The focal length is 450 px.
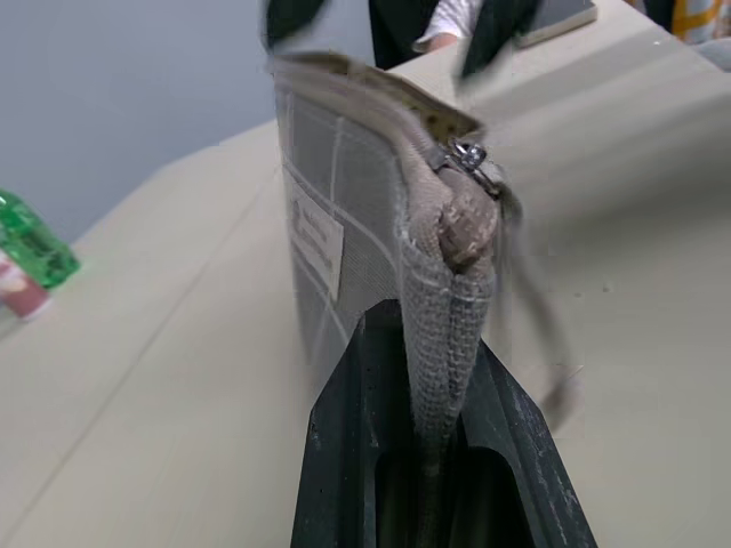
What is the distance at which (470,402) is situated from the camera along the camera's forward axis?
6.2cm

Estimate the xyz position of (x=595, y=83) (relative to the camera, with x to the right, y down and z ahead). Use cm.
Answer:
(17.5, -15.0, 34.2)

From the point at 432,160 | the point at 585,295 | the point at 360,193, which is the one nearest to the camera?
the point at 432,160

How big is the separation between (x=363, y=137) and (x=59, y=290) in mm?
574

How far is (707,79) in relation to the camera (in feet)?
0.917

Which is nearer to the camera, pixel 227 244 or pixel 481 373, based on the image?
pixel 481 373

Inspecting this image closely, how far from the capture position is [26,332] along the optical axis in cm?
47.9

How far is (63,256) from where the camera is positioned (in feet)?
1.882

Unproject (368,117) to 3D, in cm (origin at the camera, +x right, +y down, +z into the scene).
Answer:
(0.1, -3.9, 10.8)

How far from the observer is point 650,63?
0.330 metres

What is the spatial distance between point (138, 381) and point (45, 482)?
0.072 m

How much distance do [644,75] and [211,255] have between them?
37.1 cm

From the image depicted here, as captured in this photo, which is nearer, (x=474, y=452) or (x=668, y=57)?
(x=474, y=452)

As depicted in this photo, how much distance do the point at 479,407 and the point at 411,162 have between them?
0.147 feet

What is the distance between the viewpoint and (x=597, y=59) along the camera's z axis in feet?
1.238

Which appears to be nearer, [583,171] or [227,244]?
[583,171]

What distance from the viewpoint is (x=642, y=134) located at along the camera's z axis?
261 mm

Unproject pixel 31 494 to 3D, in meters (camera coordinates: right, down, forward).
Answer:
(-0.190, 0.122, 0.255)

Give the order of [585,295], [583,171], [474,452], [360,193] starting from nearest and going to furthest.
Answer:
[474,452]
[360,193]
[585,295]
[583,171]

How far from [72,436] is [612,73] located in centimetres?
45.9

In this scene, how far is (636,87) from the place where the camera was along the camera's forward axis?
309 millimetres

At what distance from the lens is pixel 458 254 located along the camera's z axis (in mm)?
61

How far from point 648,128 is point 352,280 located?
0.754ft
